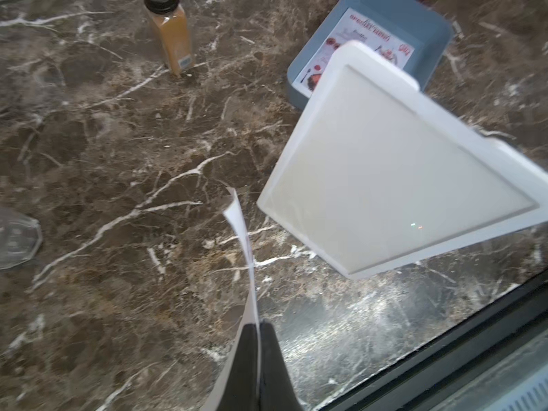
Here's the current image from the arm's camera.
If you stretched a string from the point at 500,397 straight to the point at 364,59, how long would it be?
(A) 0.437 metres
(B) 0.765 metres
(C) 0.143 metres
(D) 0.250 metres
Answer: (A) 0.437 metres
What is the depth value of the point at 500,397?
(A) 0.325 metres
(B) 0.627 metres
Answer: (A) 0.325 metres
What is the depth separation between the point at 384,211 and the point at 289,58, the farther of the two?
(A) 0.184 metres
(B) 0.346 metres
Answer: (A) 0.184 metres
camera to the point at 144,270 distance pls
(A) 0.166 metres
(B) 0.512 metres
(C) 0.291 metres
(D) 0.094 metres
Answer: (C) 0.291 metres
How far do you reckon the point at 485,96 is from the point at 260,183?
(A) 0.674 metres
(B) 0.437 metres
Answer: (B) 0.437 metres
How far off is the point at 289,58 from the point at 144,270?
(A) 0.389 metres
(B) 0.185 metres
Answer: (A) 0.389 metres
